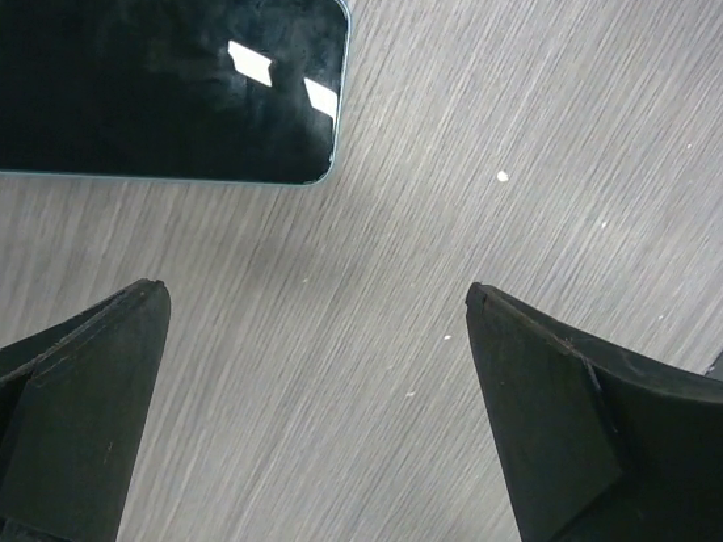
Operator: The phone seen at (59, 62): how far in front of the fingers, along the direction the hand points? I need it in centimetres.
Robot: 6.6cm
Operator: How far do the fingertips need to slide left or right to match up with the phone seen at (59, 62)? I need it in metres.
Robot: left 0.083m
